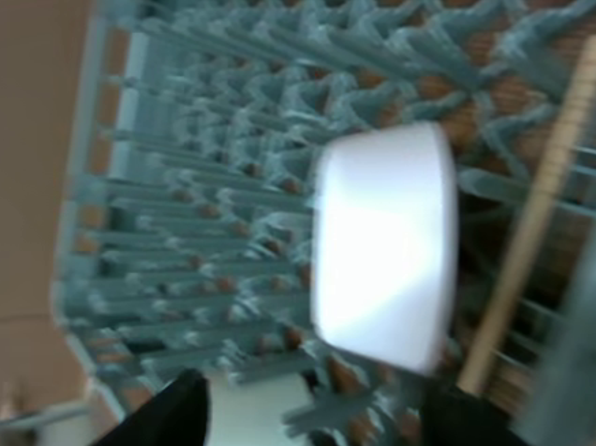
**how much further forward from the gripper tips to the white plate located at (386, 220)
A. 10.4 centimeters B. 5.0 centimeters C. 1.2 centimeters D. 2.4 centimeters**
A

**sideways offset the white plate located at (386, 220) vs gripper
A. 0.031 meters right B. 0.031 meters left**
A

